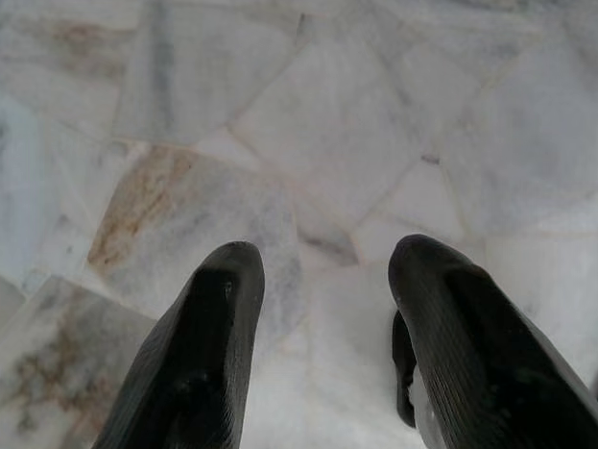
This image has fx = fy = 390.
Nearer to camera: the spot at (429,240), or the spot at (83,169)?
the spot at (429,240)

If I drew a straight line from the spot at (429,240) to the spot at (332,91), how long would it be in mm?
about 712 millimeters

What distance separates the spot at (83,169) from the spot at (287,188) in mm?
about 436 millimeters

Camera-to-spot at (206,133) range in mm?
about 778 millimeters

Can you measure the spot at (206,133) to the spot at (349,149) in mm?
about 285 millimeters

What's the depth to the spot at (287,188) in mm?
about 732 millimeters

